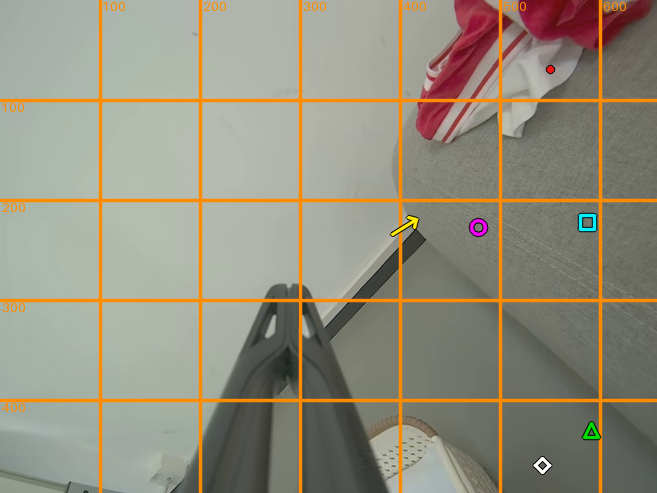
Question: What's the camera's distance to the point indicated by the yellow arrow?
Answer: 0.412 meters

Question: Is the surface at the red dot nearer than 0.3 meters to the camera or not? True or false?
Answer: true

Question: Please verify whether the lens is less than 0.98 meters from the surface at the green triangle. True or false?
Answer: true

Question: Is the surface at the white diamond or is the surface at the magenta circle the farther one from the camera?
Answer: the surface at the white diamond

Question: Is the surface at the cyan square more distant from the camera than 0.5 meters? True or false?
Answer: false

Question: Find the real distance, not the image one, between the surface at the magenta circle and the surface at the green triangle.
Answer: 0.332 meters

